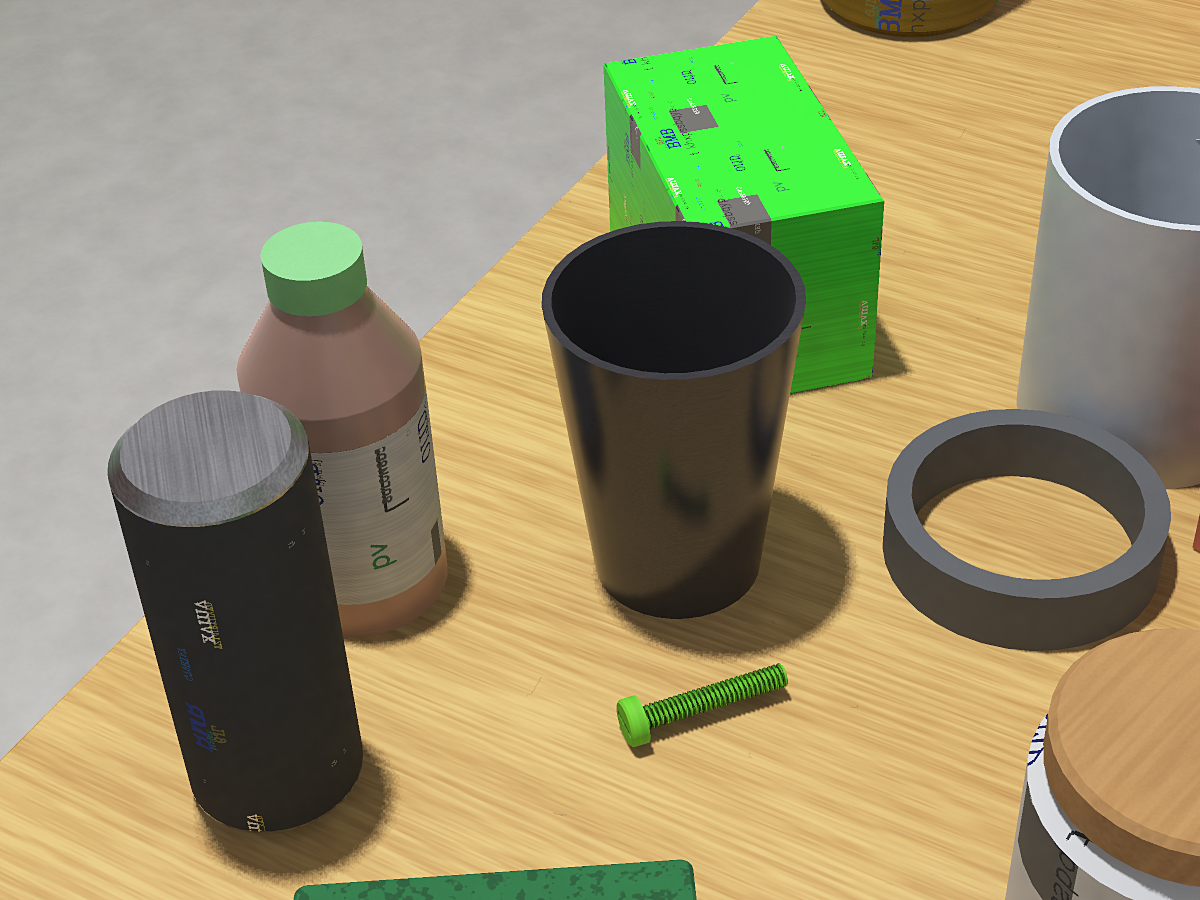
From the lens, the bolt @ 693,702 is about 613 mm away.
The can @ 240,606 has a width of 51 mm.
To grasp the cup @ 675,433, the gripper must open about 69 mm.
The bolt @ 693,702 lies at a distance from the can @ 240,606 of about 156 mm.
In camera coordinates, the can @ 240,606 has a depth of 527 mm.
